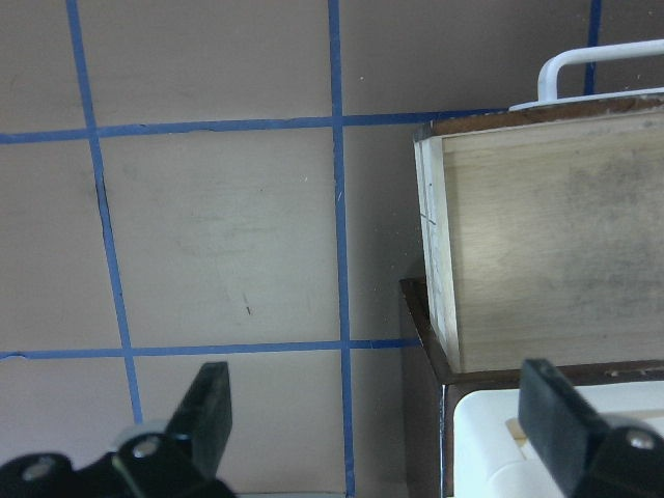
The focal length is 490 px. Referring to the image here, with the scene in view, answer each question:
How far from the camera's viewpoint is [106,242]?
500 mm

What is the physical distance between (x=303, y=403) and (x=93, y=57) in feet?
1.351

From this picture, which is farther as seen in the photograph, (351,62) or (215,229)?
(215,229)

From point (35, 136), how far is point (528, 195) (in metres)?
0.459

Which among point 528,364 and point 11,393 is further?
point 11,393

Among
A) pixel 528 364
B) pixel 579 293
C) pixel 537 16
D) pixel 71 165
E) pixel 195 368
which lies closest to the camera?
pixel 528 364

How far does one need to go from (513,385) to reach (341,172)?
264 millimetres

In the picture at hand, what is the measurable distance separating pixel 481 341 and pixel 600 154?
0.167 meters

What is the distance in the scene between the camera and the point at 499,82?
46.0cm

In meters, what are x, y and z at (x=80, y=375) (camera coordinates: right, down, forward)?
(-0.289, 0.141, 0.538)

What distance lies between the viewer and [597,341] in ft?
1.255

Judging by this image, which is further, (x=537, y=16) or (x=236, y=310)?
(x=236, y=310)

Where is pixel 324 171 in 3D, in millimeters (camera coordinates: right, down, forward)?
(-16, -75, 481)

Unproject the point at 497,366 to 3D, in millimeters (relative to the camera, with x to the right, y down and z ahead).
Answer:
(126, 95, 388)

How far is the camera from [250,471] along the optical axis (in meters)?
0.567

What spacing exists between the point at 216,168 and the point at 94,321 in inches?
8.49

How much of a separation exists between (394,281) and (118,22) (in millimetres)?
364

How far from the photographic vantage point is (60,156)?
1.572 feet

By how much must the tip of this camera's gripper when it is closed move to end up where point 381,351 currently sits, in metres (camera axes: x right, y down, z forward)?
(0.033, 0.074, 0.369)

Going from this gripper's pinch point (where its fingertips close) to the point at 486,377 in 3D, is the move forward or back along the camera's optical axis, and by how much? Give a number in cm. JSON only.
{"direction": "forward", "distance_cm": 14.5}

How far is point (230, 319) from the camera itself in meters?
0.520

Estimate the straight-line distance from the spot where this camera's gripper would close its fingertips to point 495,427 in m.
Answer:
0.150

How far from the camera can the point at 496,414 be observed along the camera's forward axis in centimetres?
28.2

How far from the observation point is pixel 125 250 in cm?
50.3

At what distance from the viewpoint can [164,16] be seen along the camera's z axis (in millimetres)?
447

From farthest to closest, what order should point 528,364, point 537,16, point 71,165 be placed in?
point 71,165 → point 537,16 → point 528,364

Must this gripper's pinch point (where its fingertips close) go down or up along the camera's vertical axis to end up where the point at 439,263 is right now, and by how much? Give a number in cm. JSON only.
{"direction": "up", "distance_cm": 2.8}
